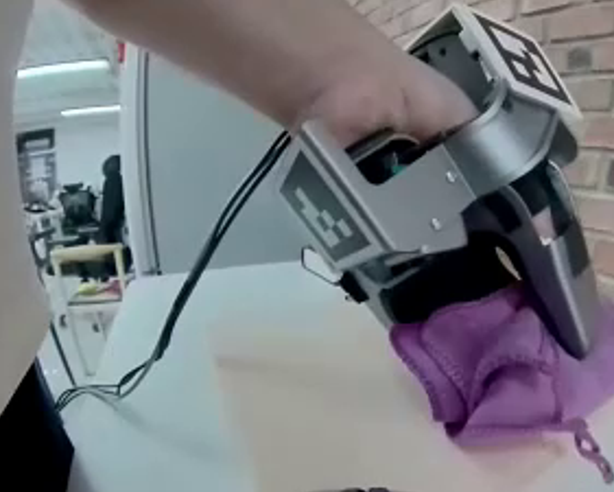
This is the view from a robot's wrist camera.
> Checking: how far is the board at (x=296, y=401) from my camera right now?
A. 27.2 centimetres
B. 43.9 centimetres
A.
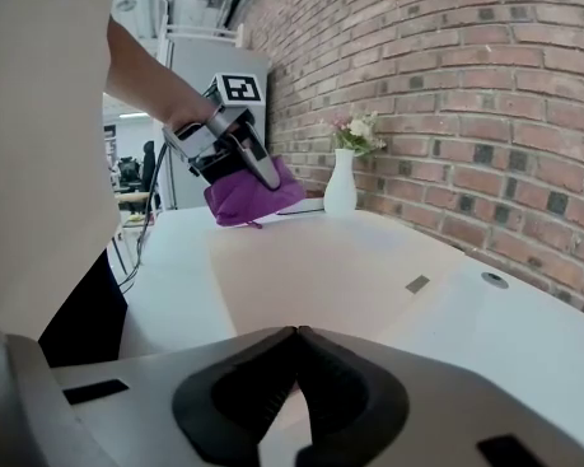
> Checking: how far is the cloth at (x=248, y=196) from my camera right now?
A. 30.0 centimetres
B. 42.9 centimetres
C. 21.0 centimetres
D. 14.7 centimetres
A.
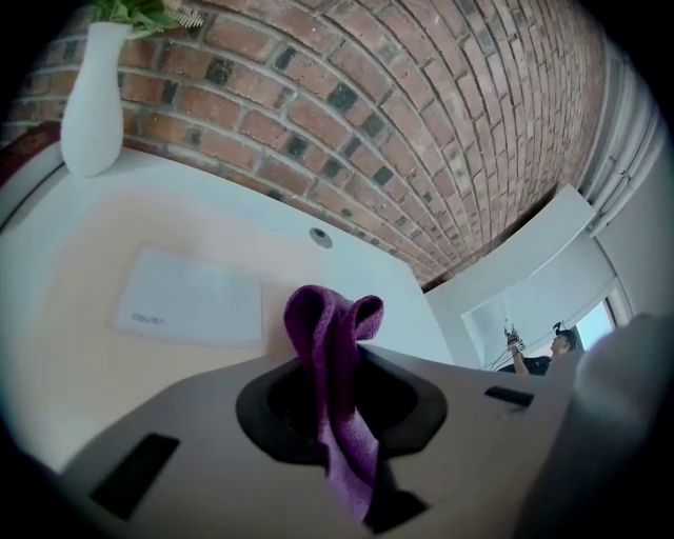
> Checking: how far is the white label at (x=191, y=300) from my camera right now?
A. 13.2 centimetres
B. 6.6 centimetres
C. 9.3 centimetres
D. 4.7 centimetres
A.
